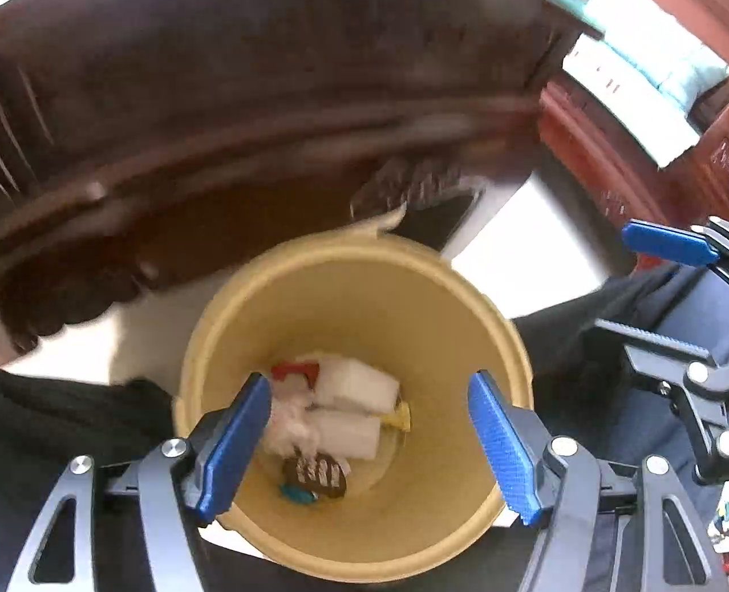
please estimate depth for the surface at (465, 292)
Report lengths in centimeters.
32.4

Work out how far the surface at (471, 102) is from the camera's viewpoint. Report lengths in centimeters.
27.3

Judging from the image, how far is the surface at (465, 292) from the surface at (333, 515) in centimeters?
29.1

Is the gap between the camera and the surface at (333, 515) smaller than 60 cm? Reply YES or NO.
YES

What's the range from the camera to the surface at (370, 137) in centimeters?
24.9

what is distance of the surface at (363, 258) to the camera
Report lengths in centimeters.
31.7

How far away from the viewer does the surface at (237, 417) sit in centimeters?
9.3

